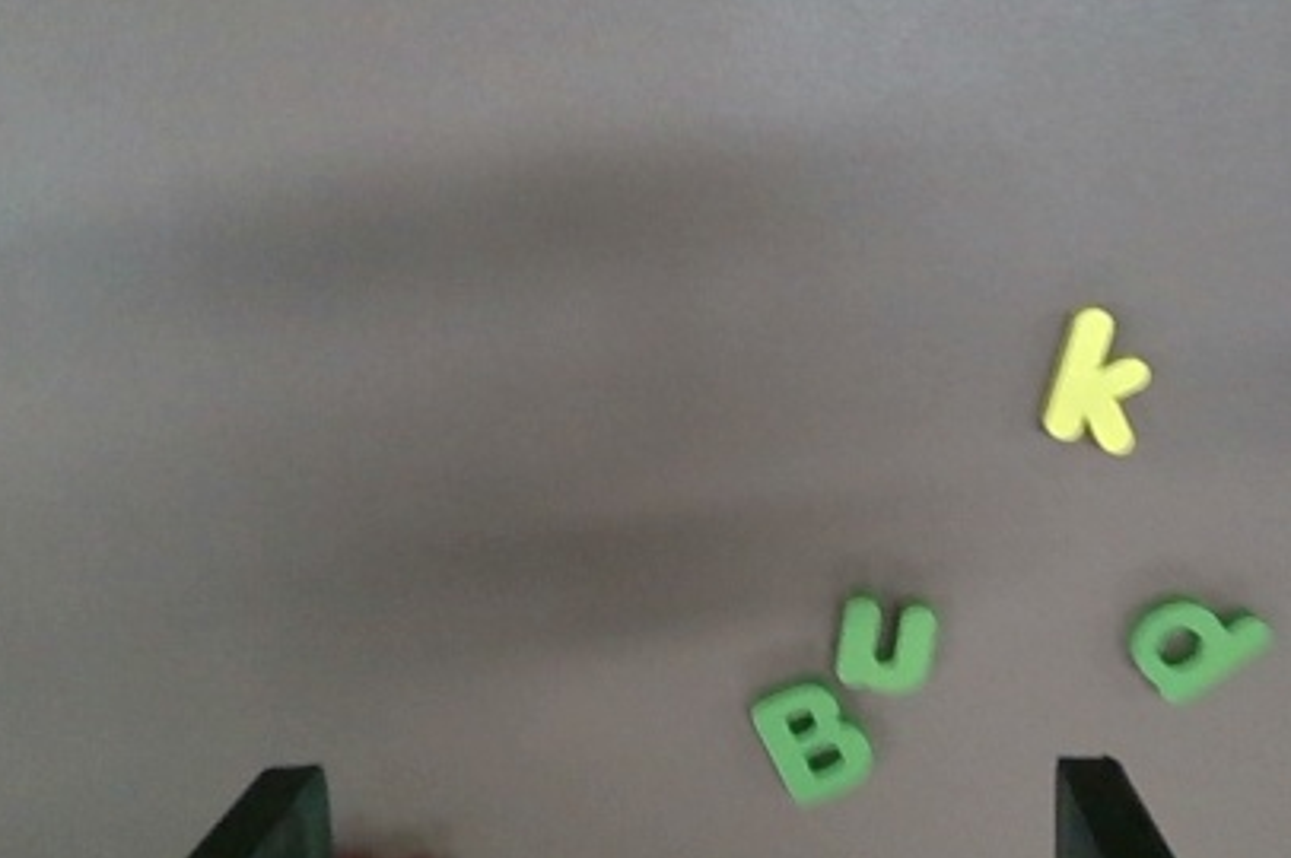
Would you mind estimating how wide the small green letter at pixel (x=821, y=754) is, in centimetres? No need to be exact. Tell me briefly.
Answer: I'd put it at 2 centimeters.
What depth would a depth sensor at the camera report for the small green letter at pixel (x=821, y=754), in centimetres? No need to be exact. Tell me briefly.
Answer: Around 33 centimeters.
